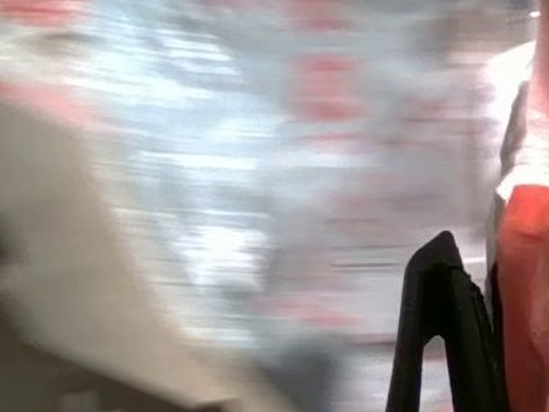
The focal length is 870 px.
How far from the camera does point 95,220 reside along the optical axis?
2.414 feet

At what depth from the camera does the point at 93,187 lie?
724mm

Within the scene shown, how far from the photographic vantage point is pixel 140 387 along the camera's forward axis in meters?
0.79

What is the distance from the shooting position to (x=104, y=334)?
30.99 inches

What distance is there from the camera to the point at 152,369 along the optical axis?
2.535 feet

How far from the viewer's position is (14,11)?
0.54 m

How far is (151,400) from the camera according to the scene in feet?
2.59

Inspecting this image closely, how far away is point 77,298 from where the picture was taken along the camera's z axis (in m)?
0.79
